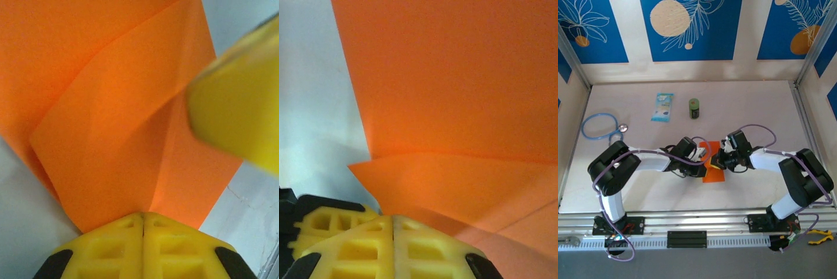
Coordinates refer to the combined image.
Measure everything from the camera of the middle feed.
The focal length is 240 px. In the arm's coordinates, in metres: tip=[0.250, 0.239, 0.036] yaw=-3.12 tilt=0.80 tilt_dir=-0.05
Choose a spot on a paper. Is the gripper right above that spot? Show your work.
Paper: pixel (469, 89)
Where the gripper would land: (430, 201)
Gap right in the image ≈ 0.011 m
Gap up in the image ≈ 0.053 m
Image right, in the arm's axes = (cos(yaw), sin(yaw)) = (cos(-3.12), sin(-3.12)) = (-1.000, -0.022)
Image up, in the arm's axes = (-sin(yaw), cos(yaw)) = (0.022, -1.000)
Move = gap right × image right + gap up × image up = 0.011 × (-1.000, -0.022) + 0.053 × (0.022, -1.000) = (-0.010, -0.053) m
New position = tip + move = (0.250, 0.239) + (-0.010, -0.053) = (0.240, 0.186) m
Length of the move = √((-0.010)² + (-0.053)²) = 0.054 m
Lined up (within 0.02 m)? 0.054 ≥ 0.02, so no
